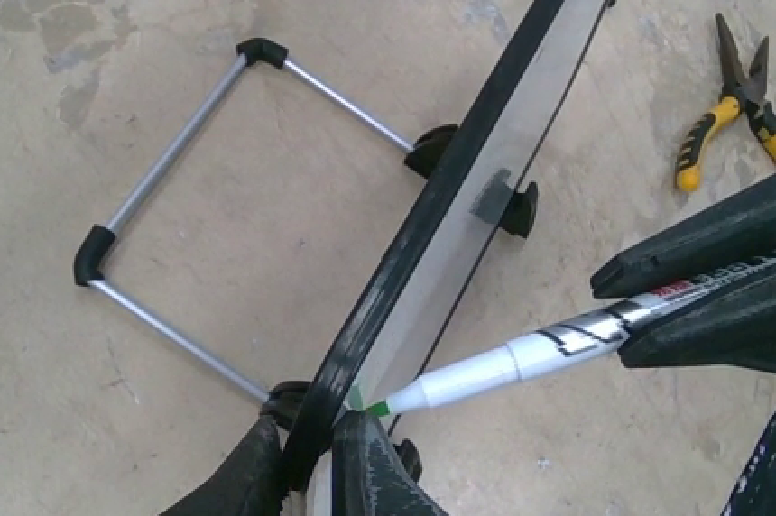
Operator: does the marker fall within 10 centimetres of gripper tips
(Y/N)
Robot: Y.
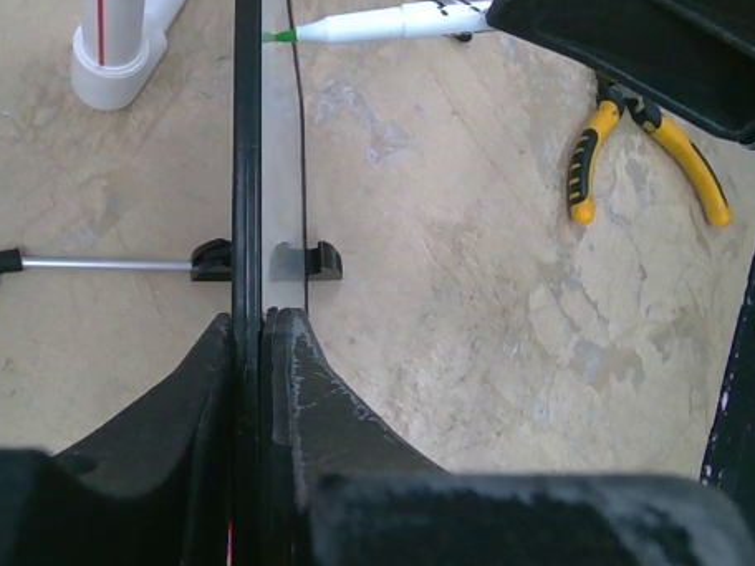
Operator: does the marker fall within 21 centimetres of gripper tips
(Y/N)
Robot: Y.
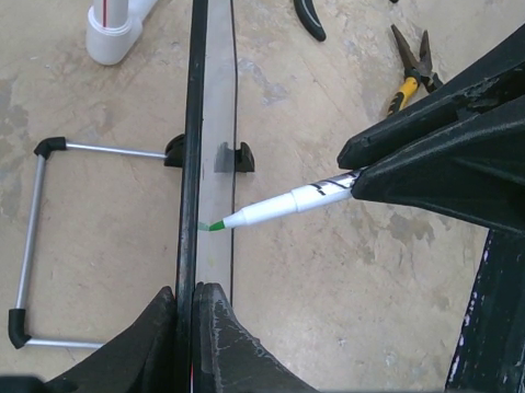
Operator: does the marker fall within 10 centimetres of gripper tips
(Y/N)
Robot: Y.
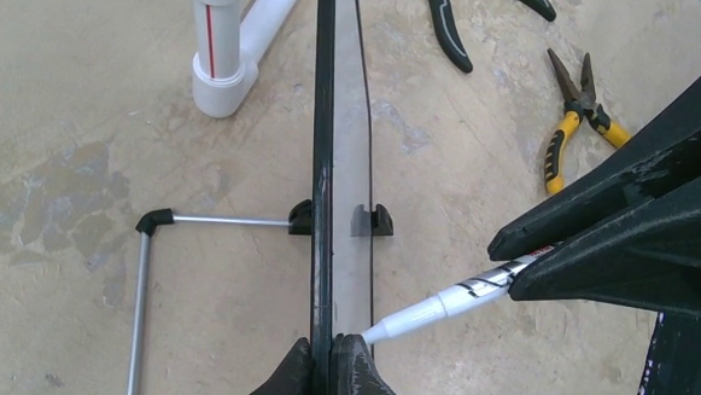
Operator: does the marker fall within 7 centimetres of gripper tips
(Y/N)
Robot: Y.
